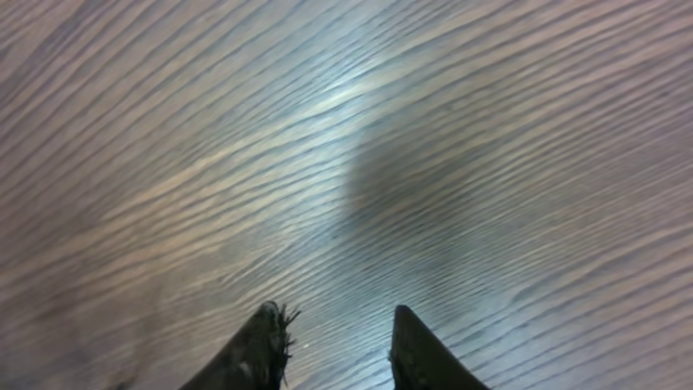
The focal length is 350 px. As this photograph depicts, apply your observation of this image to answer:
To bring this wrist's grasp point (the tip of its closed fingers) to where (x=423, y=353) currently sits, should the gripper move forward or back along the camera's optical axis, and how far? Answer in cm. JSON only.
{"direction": "back", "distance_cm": 2.9}

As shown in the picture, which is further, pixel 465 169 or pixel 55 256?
pixel 55 256

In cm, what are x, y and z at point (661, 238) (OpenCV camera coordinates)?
(19.0, 2.7, 20.8)

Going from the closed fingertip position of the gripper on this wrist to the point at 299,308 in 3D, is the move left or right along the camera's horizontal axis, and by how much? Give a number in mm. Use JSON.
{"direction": "left", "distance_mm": 29}

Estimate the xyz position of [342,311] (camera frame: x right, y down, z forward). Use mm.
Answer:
(-1, 79, 234)

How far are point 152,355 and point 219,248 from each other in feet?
0.332

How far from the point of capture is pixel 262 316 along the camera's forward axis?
0.084m

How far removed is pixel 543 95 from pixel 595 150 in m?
0.044

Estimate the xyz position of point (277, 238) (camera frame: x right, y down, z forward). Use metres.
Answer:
(-0.043, 0.030, 0.229)

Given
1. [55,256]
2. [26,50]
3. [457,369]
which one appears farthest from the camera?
[55,256]

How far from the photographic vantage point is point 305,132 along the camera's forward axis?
0.704ft

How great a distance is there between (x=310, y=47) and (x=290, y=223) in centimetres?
10.8

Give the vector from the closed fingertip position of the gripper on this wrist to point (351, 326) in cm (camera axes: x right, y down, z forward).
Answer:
(0.5, 5.4, 14.1)

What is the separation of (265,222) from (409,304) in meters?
0.108

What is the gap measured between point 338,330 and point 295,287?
42 mm

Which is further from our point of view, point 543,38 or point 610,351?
point 610,351

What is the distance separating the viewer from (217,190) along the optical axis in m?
0.226

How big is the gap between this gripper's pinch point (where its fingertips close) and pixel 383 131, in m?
0.138

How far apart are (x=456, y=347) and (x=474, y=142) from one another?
0.134 meters

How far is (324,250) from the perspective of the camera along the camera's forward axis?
0.746 ft

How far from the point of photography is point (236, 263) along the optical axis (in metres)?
0.234

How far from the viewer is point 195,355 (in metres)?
0.250

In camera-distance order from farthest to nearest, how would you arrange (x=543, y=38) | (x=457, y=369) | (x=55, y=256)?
(x=55, y=256), (x=543, y=38), (x=457, y=369)

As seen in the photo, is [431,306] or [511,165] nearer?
[511,165]

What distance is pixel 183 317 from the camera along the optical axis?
24.5 cm

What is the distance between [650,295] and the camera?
0.703 ft

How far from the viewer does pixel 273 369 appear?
86 mm
